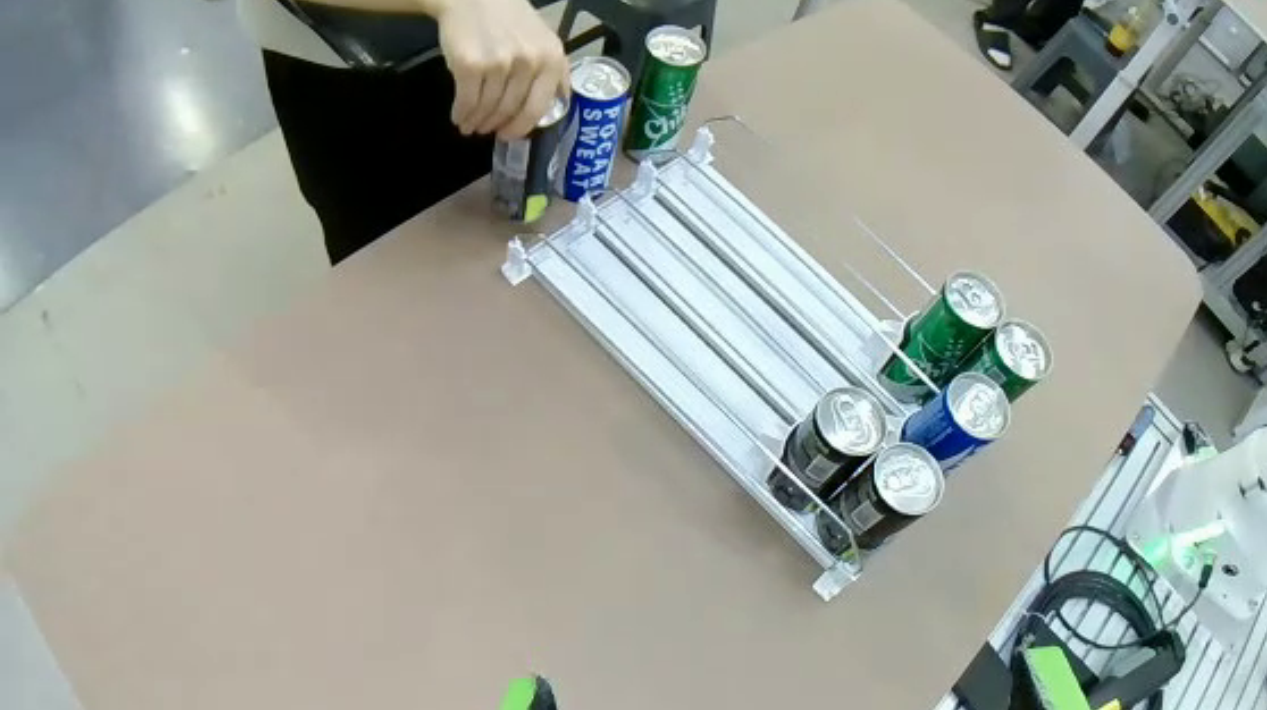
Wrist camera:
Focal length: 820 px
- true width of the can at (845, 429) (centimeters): 4.9
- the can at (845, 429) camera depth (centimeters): 54.0
